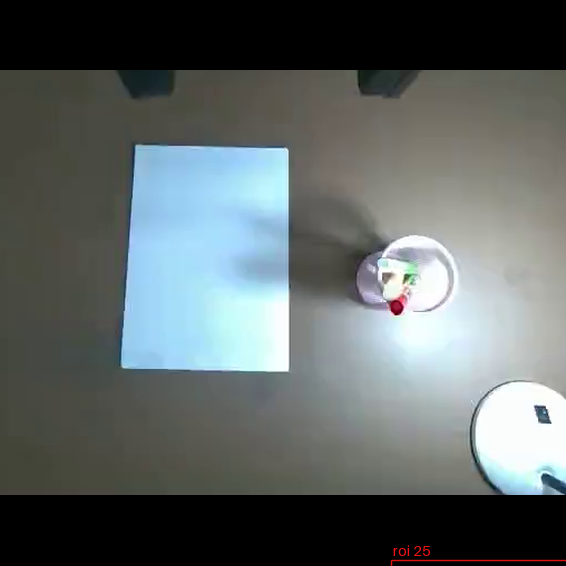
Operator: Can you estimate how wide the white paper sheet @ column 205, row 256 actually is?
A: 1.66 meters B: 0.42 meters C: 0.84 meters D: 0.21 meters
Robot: D
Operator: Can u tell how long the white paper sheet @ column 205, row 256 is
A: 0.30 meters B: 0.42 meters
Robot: A
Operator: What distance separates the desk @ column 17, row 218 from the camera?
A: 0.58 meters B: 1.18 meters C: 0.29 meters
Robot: A
